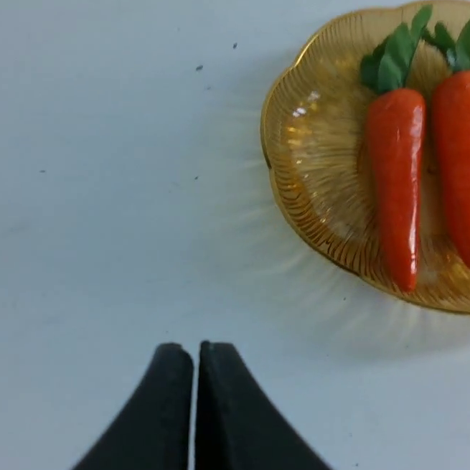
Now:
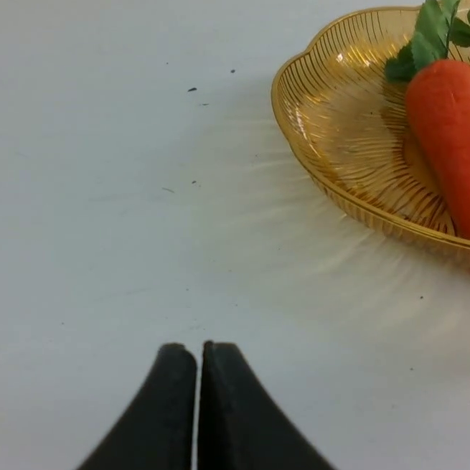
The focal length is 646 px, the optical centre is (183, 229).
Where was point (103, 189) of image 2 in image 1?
[124, 182]
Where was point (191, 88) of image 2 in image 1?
[199, 66]
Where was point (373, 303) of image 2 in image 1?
[310, 300]
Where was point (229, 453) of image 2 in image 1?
on the gripper
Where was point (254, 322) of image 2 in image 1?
[228, 312]
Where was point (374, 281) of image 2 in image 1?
[315, 282]
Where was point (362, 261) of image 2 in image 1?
[309, 264]
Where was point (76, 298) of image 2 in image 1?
[107, 285]
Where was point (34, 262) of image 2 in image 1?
[76, 252]
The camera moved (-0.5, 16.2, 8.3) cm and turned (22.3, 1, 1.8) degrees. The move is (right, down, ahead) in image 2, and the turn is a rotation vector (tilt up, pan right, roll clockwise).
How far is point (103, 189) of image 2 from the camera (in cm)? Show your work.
Same point in image 1: (124, 182)
Lens distortion: small
Corrected for the turn = (124, 182) rotated by (-22.3, -1, -1.8) degrees = (112, 443)
Shift in y = 443 - 189 = 254 px
Pixels from centre = 443 - 229 = 214 px
Depth = (focal length * move down - pixels from centre * move ahead) / shift = (646 * 16.2 - 214 * 8.3) / 254 = (10465.2 - 1776.2) / 254 = 8689 / 254 = 34.2 cm
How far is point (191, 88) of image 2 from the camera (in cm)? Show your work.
Same point in image 1: (199, 66)
Lens distortion: small
Corrected for the turn = (199, 66) rotated by (-22.3, -1, -1.8) degrees = (186, 321)
Shift in y = 321 - 88 = 233 px
Pixels from centre = 321 - 229 = 92 px
Depth = (focal length * move down - pixels from centre * move ahead) / shift = (646 * 16.2 - 92 * 8.3) / 233 = (10465.2 - 763.6) / 233 = 9701.6 / 233 = 41.6 cm
